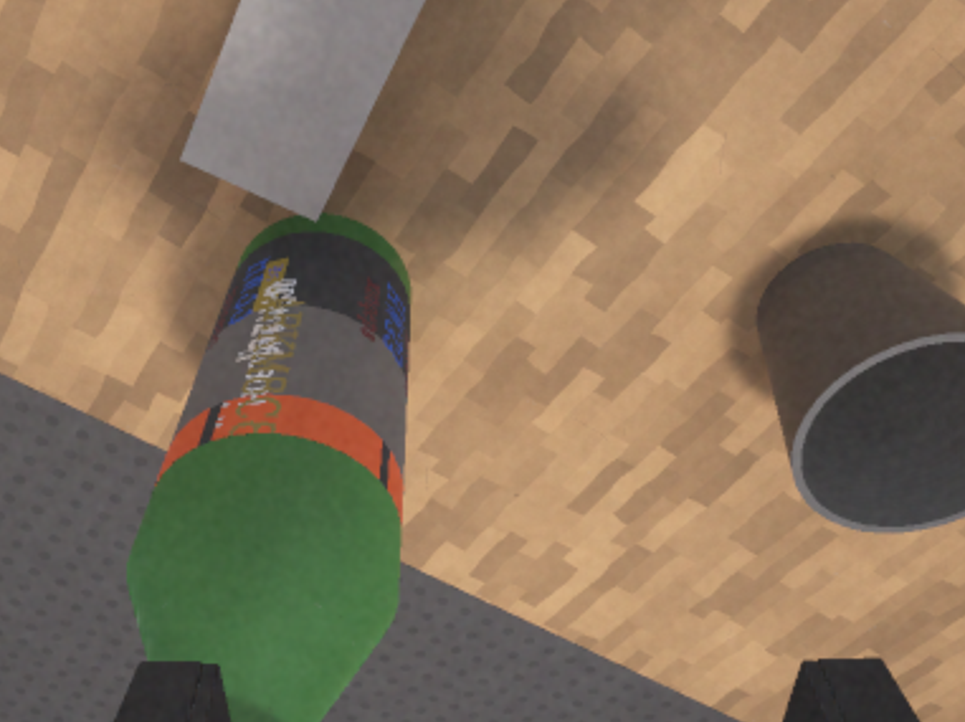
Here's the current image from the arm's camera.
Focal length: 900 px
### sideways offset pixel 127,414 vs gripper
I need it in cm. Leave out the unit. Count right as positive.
-13.8

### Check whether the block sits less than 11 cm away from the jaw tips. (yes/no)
no

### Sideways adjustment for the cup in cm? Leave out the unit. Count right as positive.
16.3

